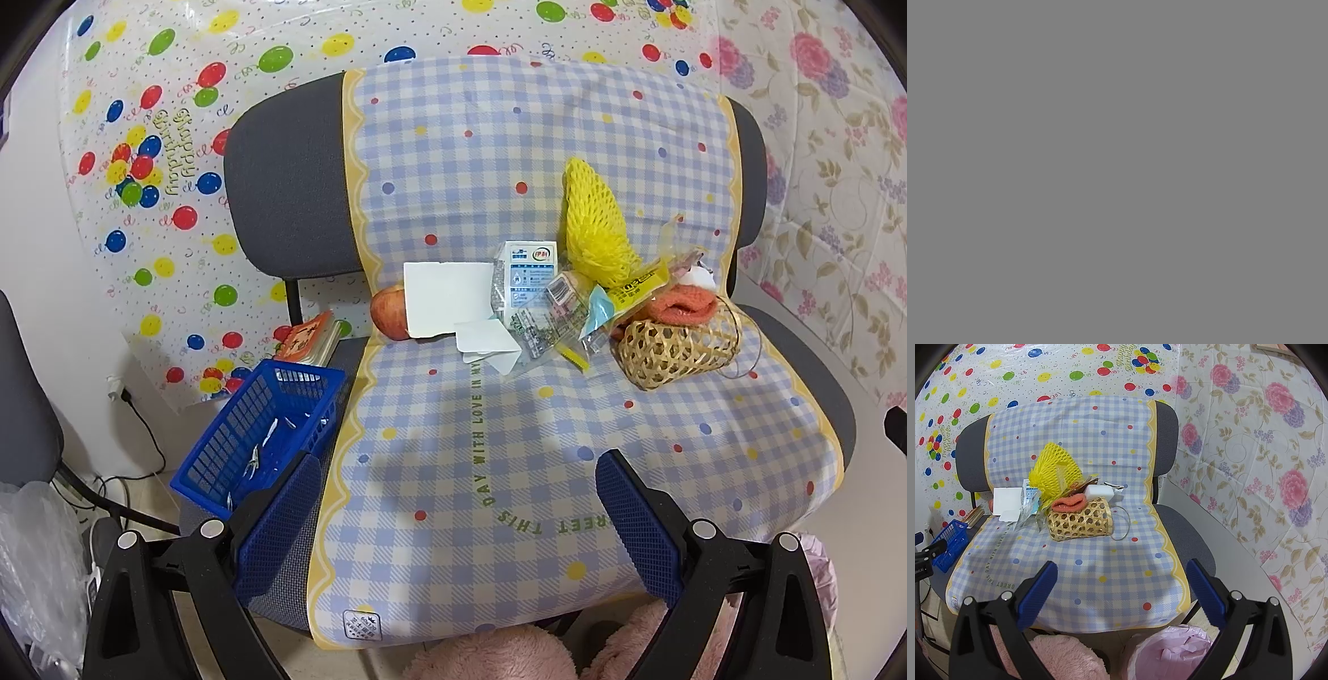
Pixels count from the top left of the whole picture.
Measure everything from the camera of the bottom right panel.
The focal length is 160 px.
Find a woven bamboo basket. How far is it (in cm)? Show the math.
Location: (1080, 521)
Edges: (1047, 523), (1111, 515)
Apparent span = √((1111 - 1047)² + (523 - 515)²) = 64 px
Physical span ≈ 13.9 cm
Distance = focal length × physical span / apparent span = 160 × 13.9 / 64 = 34.8 cm
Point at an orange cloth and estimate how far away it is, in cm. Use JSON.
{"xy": [1068, 503], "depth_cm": 30.4}
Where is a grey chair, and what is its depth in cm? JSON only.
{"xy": [1183, 535], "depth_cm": 39.2}
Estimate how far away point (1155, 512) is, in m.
0.48
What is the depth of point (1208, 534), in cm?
61.1
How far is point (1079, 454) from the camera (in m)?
0.44
